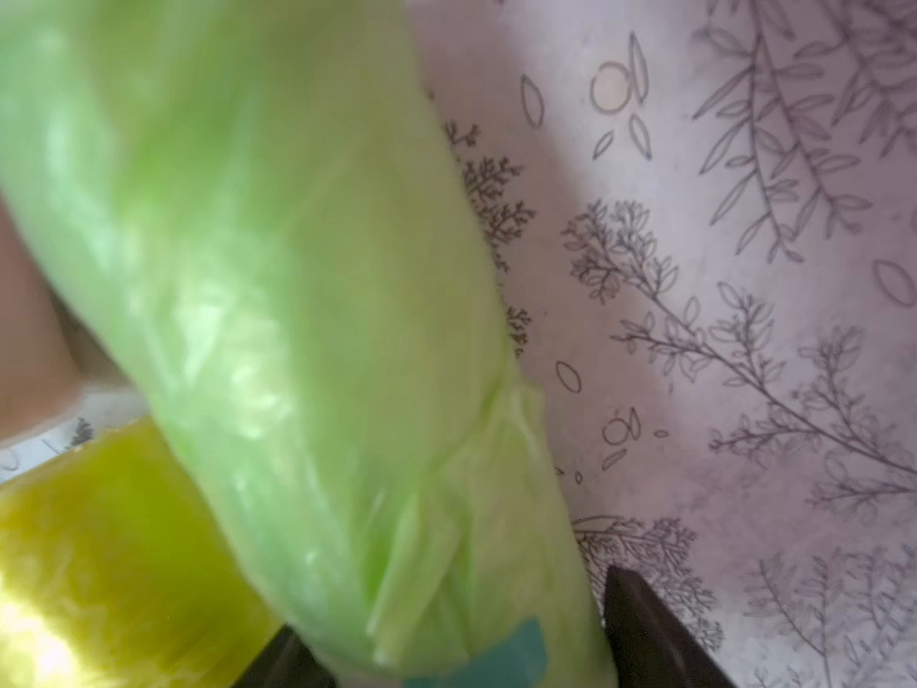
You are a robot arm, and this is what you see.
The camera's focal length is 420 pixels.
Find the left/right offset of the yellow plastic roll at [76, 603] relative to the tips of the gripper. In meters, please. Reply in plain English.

Relative to the jaws, the side-to-side position of the yellow plastic roll at [76, 603] is 0.073 m left.

